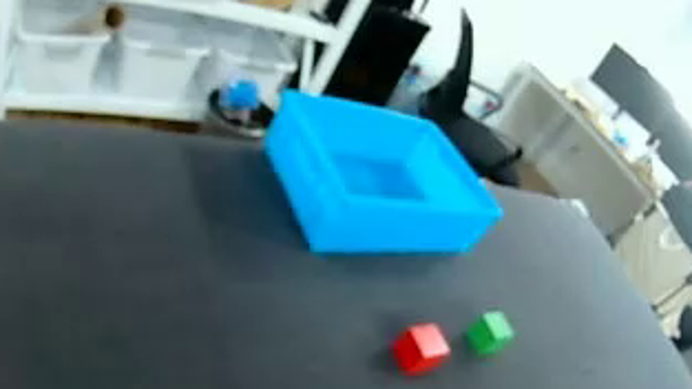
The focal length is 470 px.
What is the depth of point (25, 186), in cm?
33.2
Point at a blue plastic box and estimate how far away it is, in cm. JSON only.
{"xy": [374, 182], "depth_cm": 55.3}
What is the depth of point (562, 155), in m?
2.895
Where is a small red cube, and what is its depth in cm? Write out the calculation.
Position in the image: (418, 348)
Edges: (396, 360), (443, 336)
Apparent size = √((443 − 396)² + (360 − 336)²) = 53 px
Actual size ≈ 4.4 cm
Distance = focal length × actual size ÷ apparent size = 470 × 4.4 ÷ 53 = 39.0 cm
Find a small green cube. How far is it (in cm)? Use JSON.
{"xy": [491, 332], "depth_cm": 41.3}
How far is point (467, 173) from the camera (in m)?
0.524
